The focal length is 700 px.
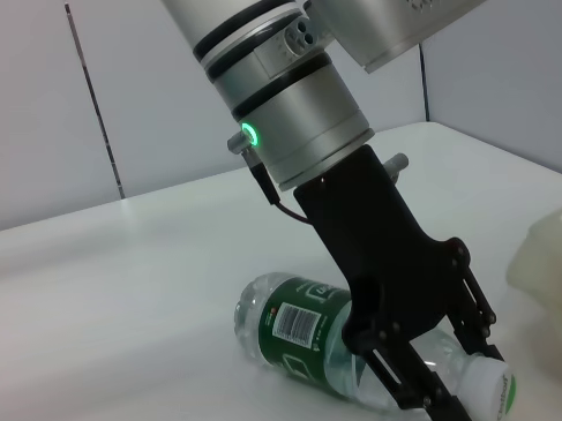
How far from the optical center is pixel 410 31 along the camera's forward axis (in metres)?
0.305

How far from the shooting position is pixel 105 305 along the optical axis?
1.947 ft

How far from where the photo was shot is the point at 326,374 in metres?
0.404

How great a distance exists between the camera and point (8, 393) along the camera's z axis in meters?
0.497

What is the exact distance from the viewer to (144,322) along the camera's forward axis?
55.5cm

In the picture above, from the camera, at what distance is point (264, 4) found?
0.327m

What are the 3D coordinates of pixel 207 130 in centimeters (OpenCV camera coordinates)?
(-8.9, -9.6, 84.6)

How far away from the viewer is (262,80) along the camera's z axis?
0.327 metres

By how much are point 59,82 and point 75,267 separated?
0.229 metres

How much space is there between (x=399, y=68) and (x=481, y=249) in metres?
0.377

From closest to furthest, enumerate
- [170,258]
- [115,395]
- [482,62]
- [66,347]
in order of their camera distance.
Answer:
[115,395]
[66,347]
[170,258]
[482,62]

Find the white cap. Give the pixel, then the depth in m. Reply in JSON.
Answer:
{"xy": [492, 393], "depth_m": 0.348}

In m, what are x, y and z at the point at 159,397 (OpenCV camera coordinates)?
(-0.078, 0.121, 0.460)

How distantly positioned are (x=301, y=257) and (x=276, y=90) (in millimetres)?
299

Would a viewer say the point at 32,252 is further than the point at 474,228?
Yes

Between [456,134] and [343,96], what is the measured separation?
53.3 centimetres

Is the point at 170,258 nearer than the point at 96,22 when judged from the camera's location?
Yes

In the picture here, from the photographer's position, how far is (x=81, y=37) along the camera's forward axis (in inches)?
30.41
